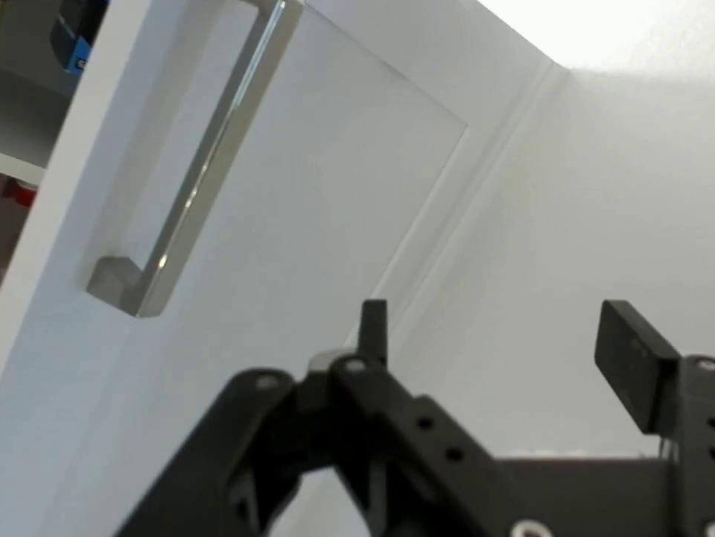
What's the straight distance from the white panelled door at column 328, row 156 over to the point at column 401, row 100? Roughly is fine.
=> approx. 8 cm
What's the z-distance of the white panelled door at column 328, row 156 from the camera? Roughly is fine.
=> approx. 50 cm
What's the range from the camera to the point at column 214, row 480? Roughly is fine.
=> approx. 9 cm
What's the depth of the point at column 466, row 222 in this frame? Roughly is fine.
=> approx. 57 cm
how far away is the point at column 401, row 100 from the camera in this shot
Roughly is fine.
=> approx. 50 cm
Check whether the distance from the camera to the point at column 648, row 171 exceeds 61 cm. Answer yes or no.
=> no
